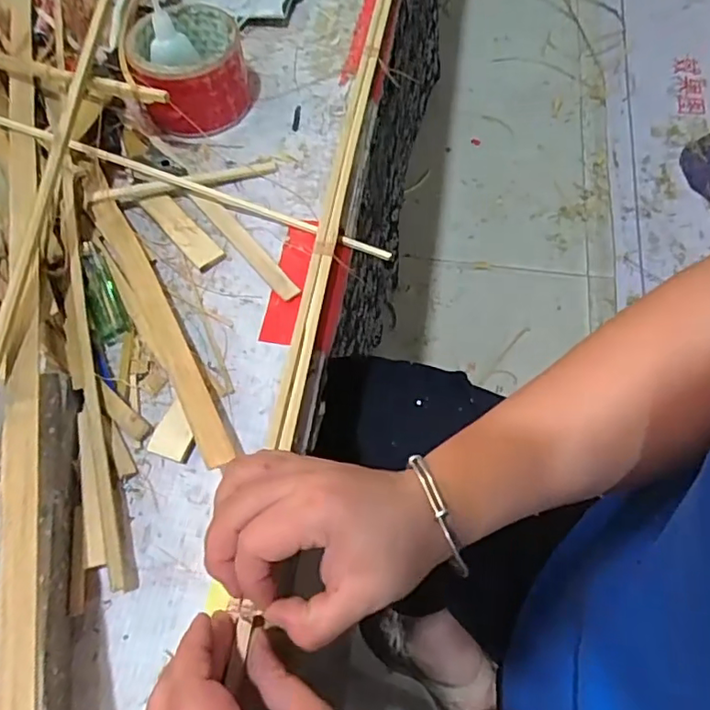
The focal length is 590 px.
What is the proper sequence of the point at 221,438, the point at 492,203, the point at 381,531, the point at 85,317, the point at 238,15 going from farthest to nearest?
the point at 492,203, the point at 238,15, the point at 85,317, the point at 221,438, the point at 381,531

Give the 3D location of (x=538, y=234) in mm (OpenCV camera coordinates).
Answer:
(416, -272, 1345)

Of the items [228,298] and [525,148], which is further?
[525,148]

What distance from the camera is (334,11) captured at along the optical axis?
0.58m

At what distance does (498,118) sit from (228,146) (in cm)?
115.6

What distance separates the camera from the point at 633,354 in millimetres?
314

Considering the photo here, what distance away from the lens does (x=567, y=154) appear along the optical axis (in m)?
1.43

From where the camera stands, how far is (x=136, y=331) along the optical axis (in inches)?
16.04

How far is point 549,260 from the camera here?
4.317 ft

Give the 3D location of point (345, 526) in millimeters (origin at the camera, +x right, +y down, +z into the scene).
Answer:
(-5, 82, 279)

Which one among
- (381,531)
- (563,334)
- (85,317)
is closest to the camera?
(381,531)

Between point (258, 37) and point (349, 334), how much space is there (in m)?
0.41

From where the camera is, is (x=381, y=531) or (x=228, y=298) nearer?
(x=381, y=531)

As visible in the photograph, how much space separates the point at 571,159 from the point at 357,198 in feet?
3.73

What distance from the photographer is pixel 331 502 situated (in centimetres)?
28.1

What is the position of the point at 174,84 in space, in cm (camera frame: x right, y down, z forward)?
(-13.8, -20.6, 45.3)

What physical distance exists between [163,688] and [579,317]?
1.13 meters

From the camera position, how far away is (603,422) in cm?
30.7

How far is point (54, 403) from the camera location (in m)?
0.36

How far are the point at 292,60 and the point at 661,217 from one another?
1092mm

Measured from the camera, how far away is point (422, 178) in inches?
54.47

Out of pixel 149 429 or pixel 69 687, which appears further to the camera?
pixel 149 429

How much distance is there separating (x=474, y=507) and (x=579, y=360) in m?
0.10
